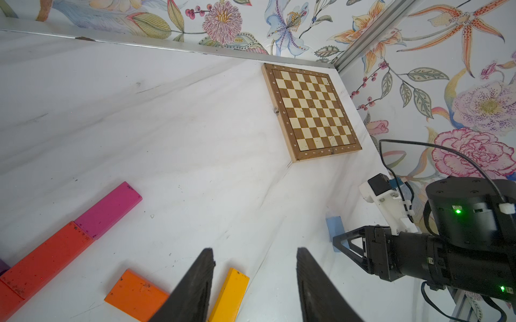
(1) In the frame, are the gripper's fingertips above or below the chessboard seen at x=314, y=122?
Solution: Below
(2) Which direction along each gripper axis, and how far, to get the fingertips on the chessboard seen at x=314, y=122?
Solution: Right by 144 millimeters, down by 41 millimeters, forward by 367 millimeters
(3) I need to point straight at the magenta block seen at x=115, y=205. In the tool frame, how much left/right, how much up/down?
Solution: Left by 167 millimeters, down by 58 millimeters
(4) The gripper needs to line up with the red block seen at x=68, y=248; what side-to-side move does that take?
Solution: Left by 193 millimeters
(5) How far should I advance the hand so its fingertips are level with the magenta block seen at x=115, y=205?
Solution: 106 millimeters
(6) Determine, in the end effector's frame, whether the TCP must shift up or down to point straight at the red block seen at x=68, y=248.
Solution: Down
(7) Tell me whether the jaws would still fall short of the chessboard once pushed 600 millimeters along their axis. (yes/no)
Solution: No
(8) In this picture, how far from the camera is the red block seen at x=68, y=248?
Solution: 186 millimeters
